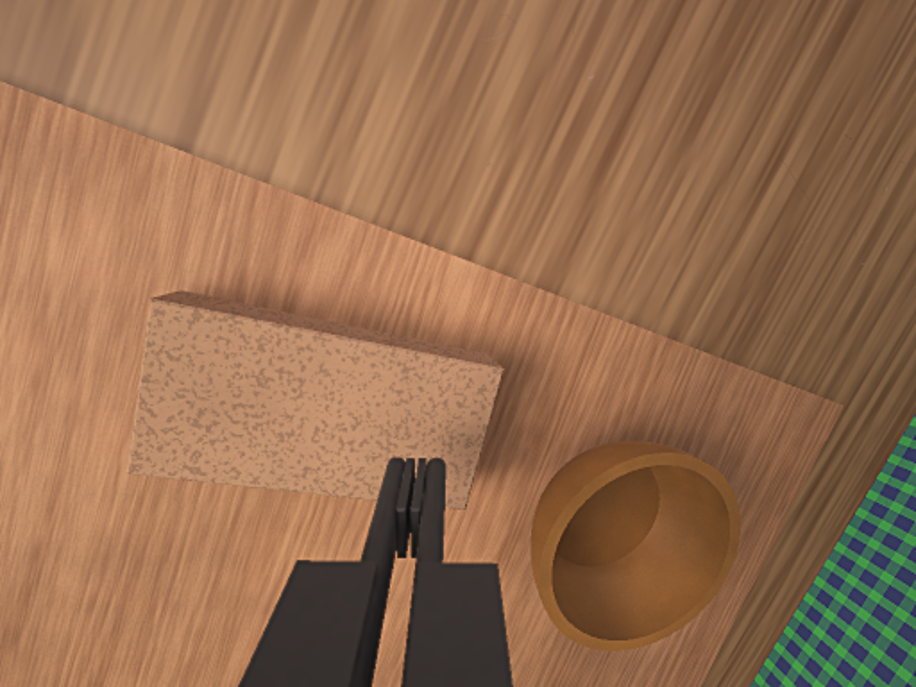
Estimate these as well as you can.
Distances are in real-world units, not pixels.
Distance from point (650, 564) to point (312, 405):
16.6 cm
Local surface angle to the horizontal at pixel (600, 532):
0 degrees
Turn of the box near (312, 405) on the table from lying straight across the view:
14 degrees
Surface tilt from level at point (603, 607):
72 degrees
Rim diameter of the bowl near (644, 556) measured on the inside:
7.6 cm
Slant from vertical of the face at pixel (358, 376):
90 degrees
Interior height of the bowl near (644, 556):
2.9 cm
